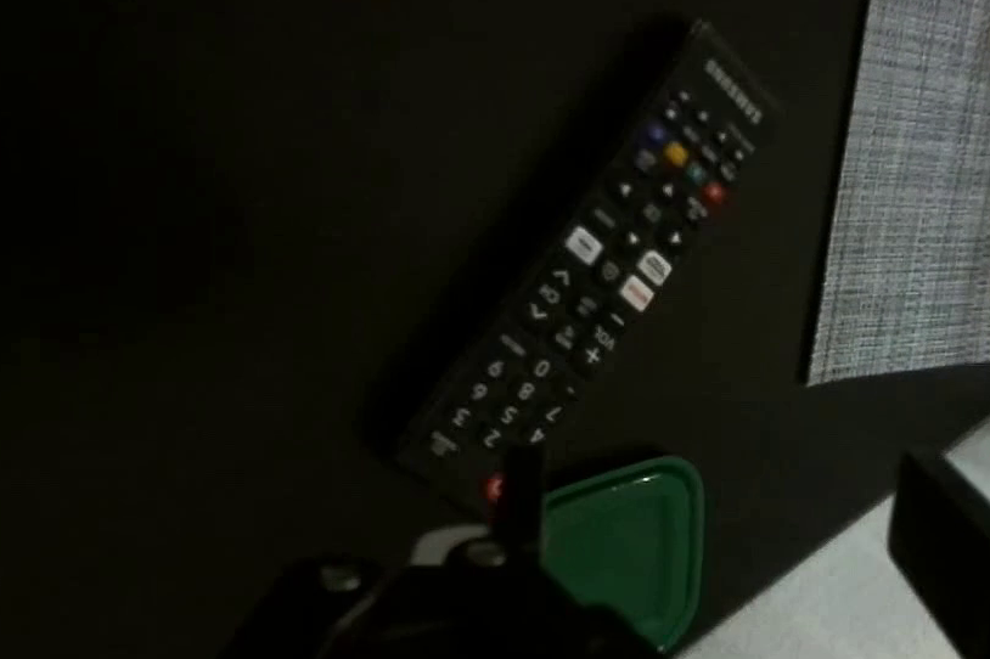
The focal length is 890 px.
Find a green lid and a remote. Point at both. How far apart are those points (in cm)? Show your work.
Green lid: pixel (624, 517), depth ~ 32.9 cm
Remote: pixel (549, 344), depth ~ 28.3 cm
Difference in the image plane ~ 6.7 cm
Depth difference = 32.9 - 28.3 = 4.6 cm
Straight-line distance = sqrt(difference in the image plane**2 + depth difference**2) = sqrt(6.7**2 + 4.6**2) = 8.1 cm
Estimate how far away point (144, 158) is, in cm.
21.0
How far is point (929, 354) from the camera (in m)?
0.410
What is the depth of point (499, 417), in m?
0.282
